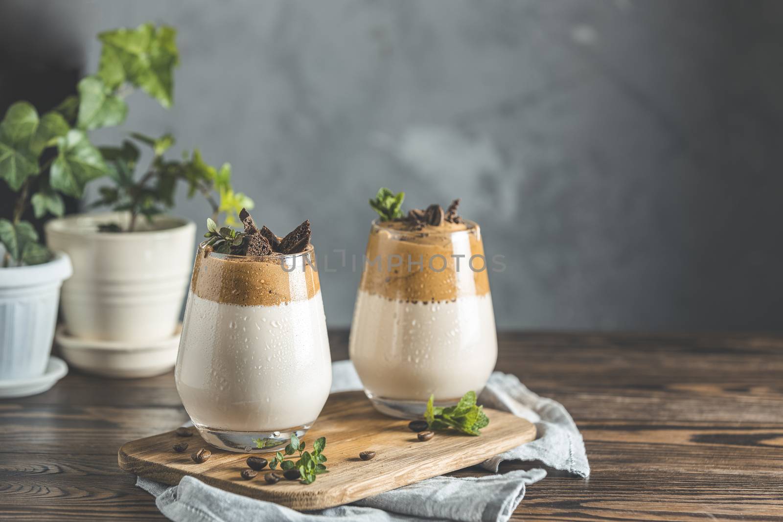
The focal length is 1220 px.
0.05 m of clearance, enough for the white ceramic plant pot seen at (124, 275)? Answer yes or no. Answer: No
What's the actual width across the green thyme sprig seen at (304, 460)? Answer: About 0.022 m
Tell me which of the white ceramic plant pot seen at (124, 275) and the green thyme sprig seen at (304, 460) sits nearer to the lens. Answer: The green thyme sprig
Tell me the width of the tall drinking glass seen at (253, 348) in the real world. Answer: About 0.083 m
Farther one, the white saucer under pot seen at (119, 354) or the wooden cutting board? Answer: The white saucer under pot
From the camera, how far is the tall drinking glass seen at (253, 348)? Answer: About 0.680 m
